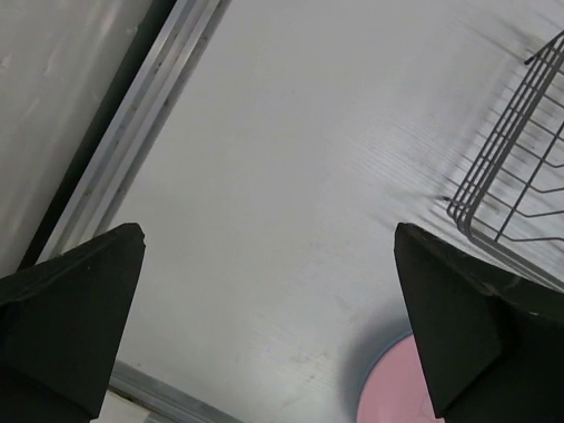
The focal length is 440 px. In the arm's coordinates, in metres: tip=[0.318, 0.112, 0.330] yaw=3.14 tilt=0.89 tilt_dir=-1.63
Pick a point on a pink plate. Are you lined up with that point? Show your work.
Pink plate: at (396, 416)
Spot straight below the gripper: (259, 198)
Offset right in the picture ≈ 0.147 m
Offset up in the picture ≈ -0.244 m
Picture right, in the arm's axes = (cos(yaw), sin(yaw)) = (cos(3.14), sin(3.14)) = (-1.000, 0.002)
Picture up, in the arm's axes = (-sin(yaw), cos(yaw)) = (-0.002, -1.000)
Move = offset right × picture right + offset up × picture up = 0.147 × (-1.000, 0.002) + (-0.244) × (-0.002, -1.000) = (-0.147, 0.244) m
New position = tip + move = (0.318, 0.112) + (-0.147, 0.244) = (0.171, 0.356) m
Distance to move = √((-0.147)² + 0.244²) = 0.285 m
Lined up (within 0.02 m)? 0.285 ≥ 0.02, so no
